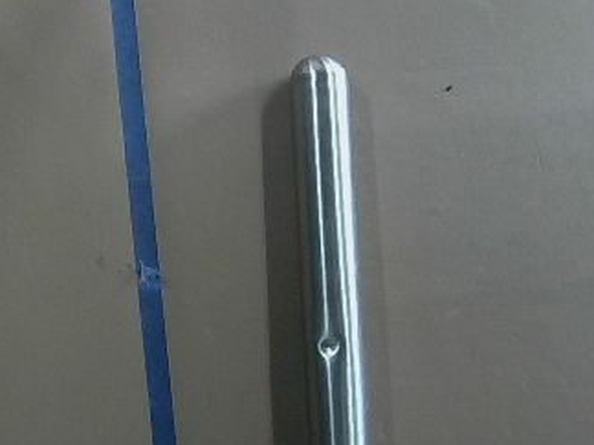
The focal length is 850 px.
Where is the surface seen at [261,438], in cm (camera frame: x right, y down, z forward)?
(-1.6, 9.1, 36.9)

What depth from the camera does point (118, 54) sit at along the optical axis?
0.349 m

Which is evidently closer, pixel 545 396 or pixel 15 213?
pixel 15 213

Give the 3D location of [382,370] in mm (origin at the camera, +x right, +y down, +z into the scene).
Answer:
(36, 63, 376)

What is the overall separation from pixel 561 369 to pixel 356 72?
0.157 metres

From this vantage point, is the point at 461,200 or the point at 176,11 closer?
the point at 176,11

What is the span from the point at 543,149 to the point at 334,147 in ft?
0.312

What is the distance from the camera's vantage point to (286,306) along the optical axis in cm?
36.7

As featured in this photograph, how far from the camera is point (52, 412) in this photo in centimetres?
35.3

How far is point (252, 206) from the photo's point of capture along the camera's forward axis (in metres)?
0.362

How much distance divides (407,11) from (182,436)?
20.5 centimetres

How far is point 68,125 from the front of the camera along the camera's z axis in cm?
34.7

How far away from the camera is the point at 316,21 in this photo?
0.362 m

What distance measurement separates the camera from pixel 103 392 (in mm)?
356

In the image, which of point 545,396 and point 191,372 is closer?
point 191,372

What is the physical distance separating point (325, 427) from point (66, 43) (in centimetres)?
19.0

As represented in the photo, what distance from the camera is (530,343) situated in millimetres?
387

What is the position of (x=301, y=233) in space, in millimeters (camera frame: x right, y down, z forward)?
(2, 4, 361)

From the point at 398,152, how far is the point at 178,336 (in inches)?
4.81

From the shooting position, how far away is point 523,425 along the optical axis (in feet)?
1.274

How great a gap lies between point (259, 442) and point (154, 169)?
0.406 feet
